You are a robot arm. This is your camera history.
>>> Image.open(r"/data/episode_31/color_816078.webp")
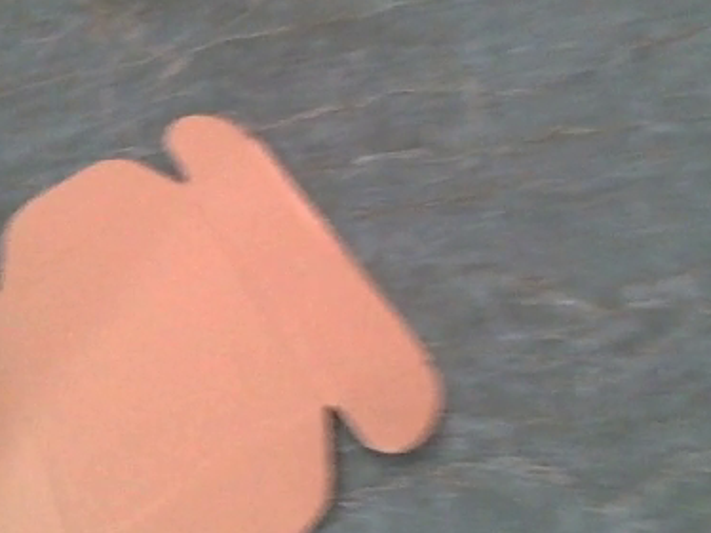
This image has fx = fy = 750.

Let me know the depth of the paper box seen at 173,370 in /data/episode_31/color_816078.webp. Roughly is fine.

approximately 12 inches

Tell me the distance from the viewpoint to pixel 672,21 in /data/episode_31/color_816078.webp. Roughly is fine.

approximately 14 inches

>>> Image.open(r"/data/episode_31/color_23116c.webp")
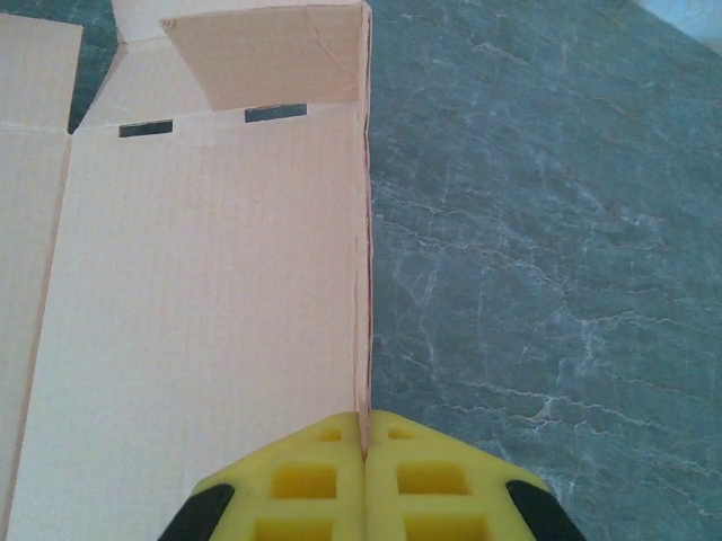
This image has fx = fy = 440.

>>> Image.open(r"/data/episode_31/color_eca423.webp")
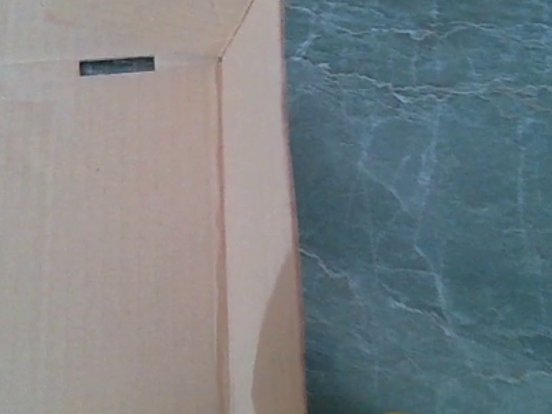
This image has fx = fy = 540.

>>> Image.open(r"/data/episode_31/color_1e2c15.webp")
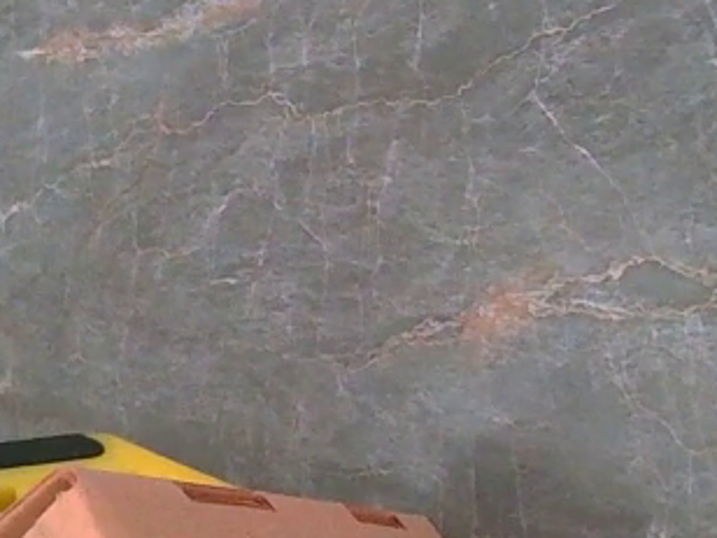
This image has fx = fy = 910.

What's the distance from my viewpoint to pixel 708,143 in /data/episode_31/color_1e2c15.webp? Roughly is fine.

approximately 7 inches

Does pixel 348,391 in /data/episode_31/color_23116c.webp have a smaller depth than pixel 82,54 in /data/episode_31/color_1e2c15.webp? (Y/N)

Y

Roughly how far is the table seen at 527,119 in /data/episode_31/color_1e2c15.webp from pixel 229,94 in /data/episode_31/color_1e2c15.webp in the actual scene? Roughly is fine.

approximately 3 inches

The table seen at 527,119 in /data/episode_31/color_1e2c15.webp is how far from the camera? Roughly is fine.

approximately 7 inches

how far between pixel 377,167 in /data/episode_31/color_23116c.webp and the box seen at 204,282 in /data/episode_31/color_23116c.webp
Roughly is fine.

approximately 4 inches

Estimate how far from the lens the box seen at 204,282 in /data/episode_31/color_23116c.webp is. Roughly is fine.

approximately 5 inches

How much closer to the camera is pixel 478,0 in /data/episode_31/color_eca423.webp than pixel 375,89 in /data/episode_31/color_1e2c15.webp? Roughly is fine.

2 inches

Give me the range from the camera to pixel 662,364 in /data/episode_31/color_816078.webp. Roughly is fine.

approximately 10 inches

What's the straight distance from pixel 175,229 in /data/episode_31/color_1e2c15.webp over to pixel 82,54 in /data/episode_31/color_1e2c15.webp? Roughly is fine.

approximately 3 inches

